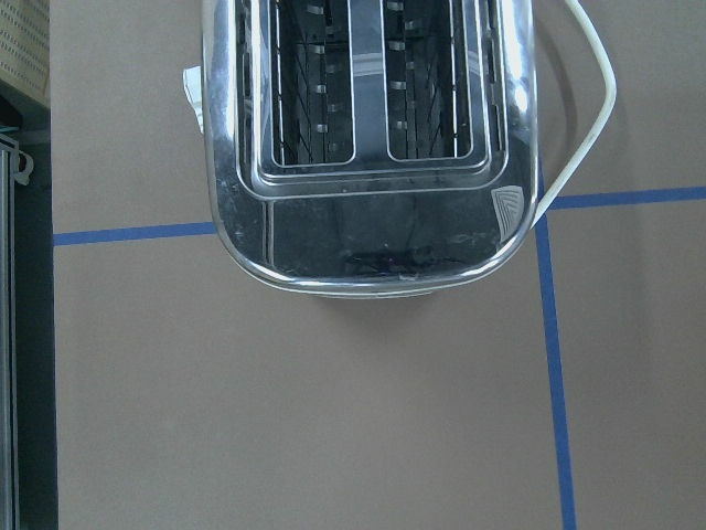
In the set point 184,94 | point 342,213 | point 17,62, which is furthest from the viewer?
point 17,62

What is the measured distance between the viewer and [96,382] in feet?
1.366

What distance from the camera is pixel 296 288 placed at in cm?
23.3

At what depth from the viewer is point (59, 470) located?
414mm

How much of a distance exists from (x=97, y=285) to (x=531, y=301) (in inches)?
13.83

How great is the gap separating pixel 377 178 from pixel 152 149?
0.275 meters

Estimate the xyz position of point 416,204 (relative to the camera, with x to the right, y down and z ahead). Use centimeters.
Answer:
(2.8, -2.8, 22.6)

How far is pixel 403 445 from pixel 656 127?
32.2 cm

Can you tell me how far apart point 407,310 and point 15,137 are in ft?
4.350

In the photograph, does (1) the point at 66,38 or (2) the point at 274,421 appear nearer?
(2) the point at 274,421

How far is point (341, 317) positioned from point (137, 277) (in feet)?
0.562

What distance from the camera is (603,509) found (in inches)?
15.26

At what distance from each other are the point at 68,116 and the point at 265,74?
0.909 feet

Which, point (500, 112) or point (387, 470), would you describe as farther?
point (387, 470)

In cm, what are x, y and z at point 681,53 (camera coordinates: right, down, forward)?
(26.5, -17.2, 41.0)

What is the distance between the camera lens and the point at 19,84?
1186 mm

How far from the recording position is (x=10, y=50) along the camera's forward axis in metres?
1.154

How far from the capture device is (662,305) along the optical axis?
396mm

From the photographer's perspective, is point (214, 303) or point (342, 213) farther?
point (214, 303)

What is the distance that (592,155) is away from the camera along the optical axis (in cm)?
40.8

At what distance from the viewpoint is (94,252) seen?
16.71 inches

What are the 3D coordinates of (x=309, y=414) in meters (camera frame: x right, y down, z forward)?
(-0.034, 0.117, 0.405)

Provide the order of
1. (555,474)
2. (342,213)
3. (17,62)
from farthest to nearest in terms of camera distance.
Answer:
(17,62)
(555,474)
(342,213)
